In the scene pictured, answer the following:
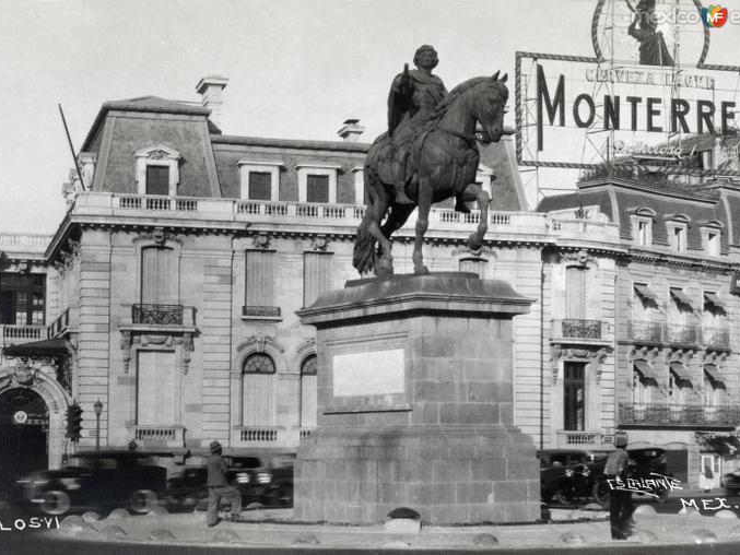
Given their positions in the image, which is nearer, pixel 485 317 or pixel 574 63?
pixel 485 317

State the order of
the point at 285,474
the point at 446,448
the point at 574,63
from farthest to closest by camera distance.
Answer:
the point at 574,63 > the point at 285,474 > the point at 446,448

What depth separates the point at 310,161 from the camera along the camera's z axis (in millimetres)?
56607

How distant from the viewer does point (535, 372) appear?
188ft

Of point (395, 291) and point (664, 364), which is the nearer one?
point (395, 291)

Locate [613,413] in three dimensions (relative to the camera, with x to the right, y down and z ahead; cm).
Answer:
(960, 536, 5954)

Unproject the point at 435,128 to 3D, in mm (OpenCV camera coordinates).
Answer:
(1029, -2340, 23729)

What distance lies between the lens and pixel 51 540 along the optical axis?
2235 centimetres

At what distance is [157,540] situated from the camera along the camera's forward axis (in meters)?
21.5

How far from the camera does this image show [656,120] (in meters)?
63.9

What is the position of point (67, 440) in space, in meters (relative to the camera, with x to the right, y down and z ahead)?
(-10.92, 5.89, 54.62)

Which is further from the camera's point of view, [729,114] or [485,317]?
[729,114]

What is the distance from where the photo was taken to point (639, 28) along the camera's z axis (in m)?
60.3

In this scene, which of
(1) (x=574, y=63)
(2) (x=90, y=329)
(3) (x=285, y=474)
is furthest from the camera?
(1) (x=574, y=63)

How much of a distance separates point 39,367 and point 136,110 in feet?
33.4

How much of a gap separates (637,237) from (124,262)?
22.4 meters

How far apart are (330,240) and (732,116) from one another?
1922 cm

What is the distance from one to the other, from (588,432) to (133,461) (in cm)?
2217

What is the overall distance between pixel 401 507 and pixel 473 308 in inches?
130

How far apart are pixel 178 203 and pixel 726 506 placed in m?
26.0

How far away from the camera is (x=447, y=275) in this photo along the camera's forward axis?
23.0 m

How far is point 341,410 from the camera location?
24.1 metres

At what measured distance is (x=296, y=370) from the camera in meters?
53.9
